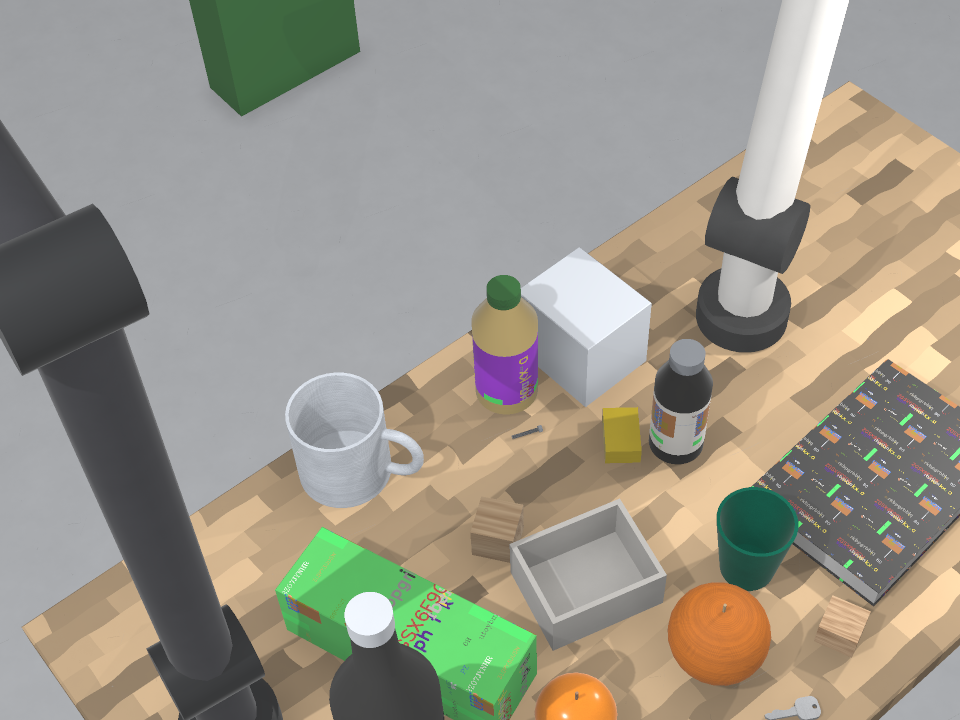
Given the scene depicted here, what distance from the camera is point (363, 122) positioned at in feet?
8.94

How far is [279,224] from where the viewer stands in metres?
2.57

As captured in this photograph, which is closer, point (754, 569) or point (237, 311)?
point (754, 569)

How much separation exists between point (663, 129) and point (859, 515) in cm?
156.2

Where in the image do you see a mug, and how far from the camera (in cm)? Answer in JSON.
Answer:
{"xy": [341, 424], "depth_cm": 131.9}

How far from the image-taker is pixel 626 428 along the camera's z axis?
1.30 m

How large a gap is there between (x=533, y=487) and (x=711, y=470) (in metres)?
0.16

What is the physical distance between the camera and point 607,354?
4.274 feet

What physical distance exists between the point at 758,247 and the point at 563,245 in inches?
49.38

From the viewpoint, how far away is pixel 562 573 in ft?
4.03

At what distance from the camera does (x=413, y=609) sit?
1.14 m

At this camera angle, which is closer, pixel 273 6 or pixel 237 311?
pixel 237 311

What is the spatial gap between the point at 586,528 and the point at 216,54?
171.4cm

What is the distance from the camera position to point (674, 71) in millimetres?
2783

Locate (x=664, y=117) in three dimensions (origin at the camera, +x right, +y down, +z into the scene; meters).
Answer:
(0.351, -0.462, 2.704)

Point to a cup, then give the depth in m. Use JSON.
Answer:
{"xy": [754, 532], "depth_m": 1.226}

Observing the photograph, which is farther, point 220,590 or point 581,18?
point 581,18

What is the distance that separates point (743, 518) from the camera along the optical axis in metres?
1.21

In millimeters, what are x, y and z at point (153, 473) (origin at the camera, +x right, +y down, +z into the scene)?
(-184, 64, 802)
